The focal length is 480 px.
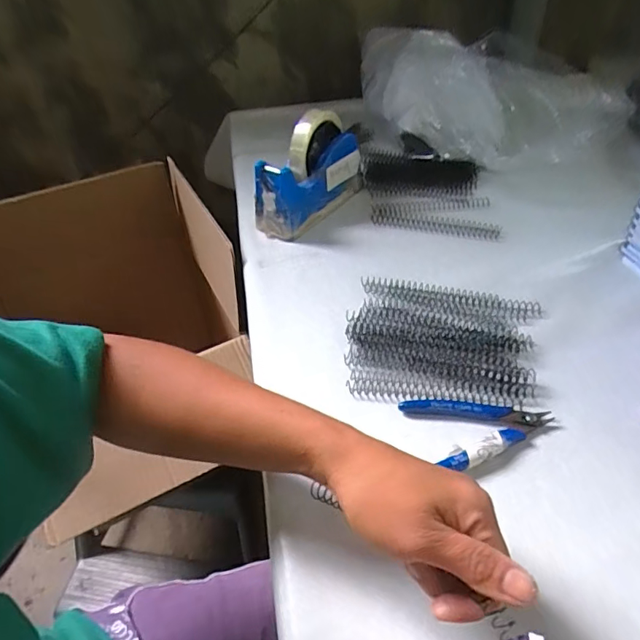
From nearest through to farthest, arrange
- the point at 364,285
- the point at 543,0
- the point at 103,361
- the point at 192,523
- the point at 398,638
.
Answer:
1. the point at 398,638
2. the point at 103,361
3. the point at 364,285
4. the point at 543,0
5. the point at 192,523

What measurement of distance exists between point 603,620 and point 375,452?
0.602 ft

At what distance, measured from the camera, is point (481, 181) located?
65.8cm

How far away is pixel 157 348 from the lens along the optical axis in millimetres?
339

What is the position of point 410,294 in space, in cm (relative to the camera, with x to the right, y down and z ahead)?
(9.5, -2.6, 50.6)

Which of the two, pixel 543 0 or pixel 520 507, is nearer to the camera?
pixel 520 507

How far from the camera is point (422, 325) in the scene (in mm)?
477

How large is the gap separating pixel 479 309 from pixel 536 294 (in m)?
0.071

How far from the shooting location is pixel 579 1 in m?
0.914

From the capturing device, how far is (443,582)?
0.827ft

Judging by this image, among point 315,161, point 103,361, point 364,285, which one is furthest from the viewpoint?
point 315,161

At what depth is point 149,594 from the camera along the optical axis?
45.2 centimetres

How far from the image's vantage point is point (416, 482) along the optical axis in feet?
0.825

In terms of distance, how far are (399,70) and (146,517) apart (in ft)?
3.570

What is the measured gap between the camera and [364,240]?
59.3 cm

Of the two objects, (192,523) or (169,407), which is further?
(192,523)

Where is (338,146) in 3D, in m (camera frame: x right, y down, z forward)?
(0.023, -0.217, 0.605)

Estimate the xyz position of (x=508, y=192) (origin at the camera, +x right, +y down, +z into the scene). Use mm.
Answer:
(249, -169, 639)

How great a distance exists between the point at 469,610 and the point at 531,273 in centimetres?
39.3

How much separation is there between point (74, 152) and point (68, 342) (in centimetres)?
84.8

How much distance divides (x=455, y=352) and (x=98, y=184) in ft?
1.801

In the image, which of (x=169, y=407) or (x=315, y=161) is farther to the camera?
(x=315, y=161)

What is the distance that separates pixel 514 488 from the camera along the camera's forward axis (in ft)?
1.172
